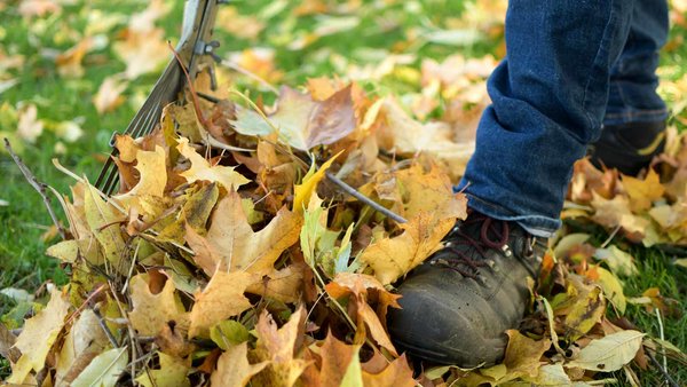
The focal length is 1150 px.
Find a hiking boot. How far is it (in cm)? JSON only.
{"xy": [467, 293], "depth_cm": 137.3}
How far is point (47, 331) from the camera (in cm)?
126.7
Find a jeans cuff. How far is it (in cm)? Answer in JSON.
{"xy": [511, 216], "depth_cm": 144.2}
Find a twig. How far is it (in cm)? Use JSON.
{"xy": [37, 187], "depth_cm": 130.8}
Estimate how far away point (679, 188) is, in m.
1.734
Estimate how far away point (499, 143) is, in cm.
143.2
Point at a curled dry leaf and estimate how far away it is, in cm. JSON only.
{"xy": [39, 337], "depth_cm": 126.8}
